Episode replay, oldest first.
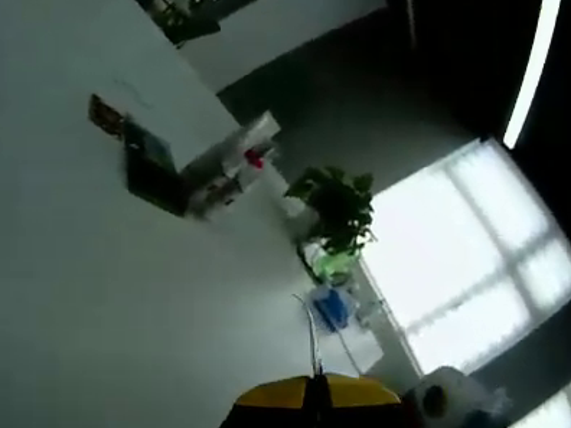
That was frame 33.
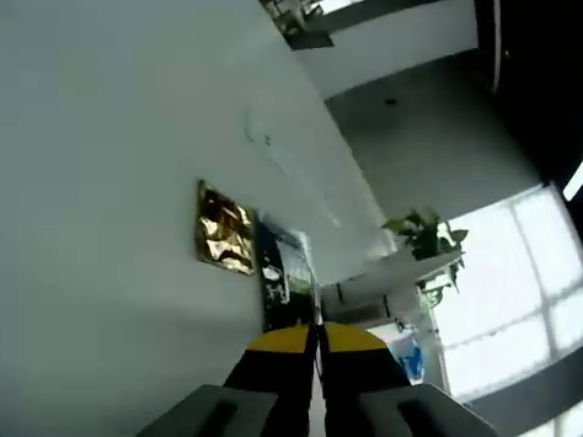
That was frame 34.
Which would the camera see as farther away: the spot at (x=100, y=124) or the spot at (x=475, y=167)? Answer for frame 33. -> The spot at (x=475, y=167)
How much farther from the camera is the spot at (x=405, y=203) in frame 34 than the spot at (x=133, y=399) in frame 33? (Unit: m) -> 2.25 metres
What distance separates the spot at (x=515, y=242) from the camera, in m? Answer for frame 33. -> 2.07 metres
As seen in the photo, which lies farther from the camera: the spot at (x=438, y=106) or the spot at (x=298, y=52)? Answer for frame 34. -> The spot at (x=438, y=106)
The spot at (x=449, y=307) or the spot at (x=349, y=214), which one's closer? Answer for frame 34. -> The spot at (x=349, y=214)
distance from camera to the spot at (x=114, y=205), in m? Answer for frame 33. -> 0.30 metres
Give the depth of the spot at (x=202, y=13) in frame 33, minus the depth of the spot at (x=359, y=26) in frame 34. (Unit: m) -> 0.57 metres
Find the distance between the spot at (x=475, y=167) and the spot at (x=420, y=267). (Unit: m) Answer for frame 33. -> 1.12 metres
